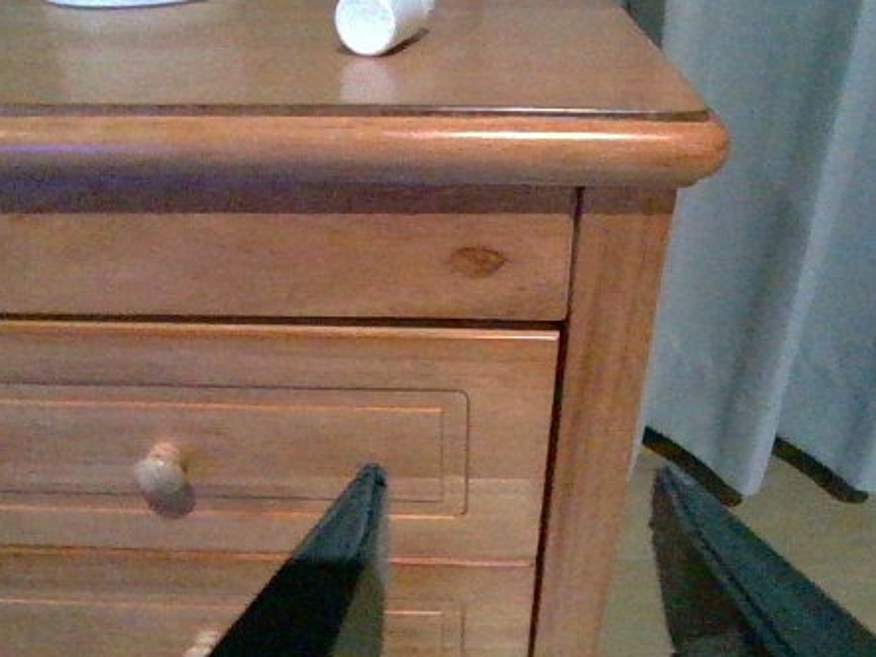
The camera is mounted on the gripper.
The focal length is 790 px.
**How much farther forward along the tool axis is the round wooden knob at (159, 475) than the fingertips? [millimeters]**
214 mm

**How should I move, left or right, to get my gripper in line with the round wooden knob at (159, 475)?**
left

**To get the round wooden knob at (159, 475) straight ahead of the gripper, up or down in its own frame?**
down

